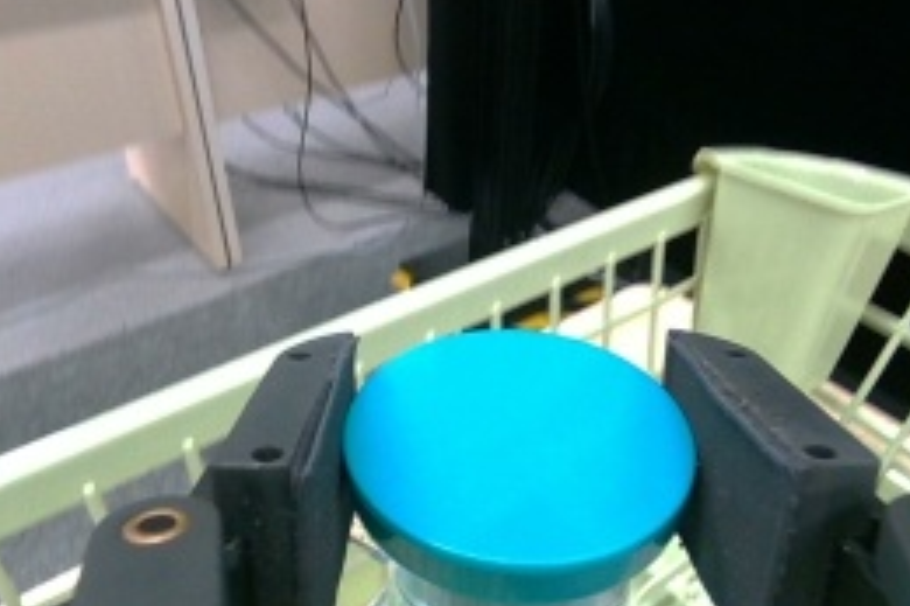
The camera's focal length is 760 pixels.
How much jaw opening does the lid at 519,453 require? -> 3.7 cm.
